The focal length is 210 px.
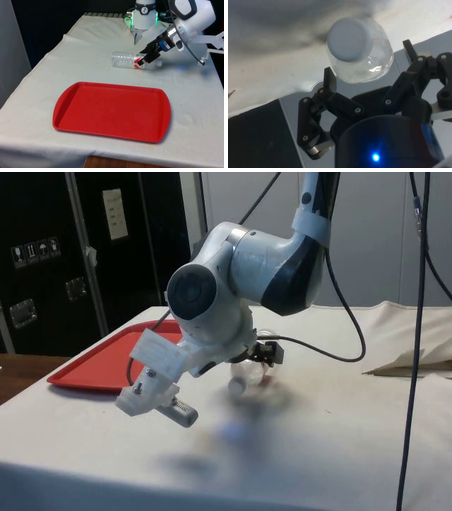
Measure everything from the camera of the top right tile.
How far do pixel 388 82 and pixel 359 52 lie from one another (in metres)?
1.175

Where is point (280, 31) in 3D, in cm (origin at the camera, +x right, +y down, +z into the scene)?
(-4.9, -4.6, 17.4)

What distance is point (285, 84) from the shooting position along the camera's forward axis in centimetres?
49.2

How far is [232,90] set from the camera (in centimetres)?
34.3

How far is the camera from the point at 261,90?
449 mm

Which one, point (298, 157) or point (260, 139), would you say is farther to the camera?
point (298, 157)

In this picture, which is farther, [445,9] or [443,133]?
[443,133]

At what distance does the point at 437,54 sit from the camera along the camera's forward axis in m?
1.205

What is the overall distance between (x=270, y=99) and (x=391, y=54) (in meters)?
0.606

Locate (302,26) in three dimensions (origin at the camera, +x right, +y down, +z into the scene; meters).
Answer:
(-0.032, -0.052, 0.181)

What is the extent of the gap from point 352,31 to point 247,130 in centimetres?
107.3

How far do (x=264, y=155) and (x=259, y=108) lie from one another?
0.258m

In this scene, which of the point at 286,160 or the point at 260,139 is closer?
the point at 260,139

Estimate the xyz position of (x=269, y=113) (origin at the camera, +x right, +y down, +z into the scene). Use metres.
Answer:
(-0.426, 0.151, 1.273)

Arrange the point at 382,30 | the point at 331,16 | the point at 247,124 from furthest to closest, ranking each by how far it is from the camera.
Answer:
the point at 247,124, the point at 382,30, the point at 331,16

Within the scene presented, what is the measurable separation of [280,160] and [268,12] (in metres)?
1.221

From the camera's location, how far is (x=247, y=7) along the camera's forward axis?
122 millimetres

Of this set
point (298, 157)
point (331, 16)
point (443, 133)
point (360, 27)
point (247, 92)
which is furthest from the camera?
point (298, 157)

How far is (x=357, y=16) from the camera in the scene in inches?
8.08

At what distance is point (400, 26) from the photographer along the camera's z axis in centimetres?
32.6

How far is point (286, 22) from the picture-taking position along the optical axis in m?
0.162

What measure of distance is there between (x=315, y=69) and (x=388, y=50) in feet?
0.857

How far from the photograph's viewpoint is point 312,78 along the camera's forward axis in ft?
1.891
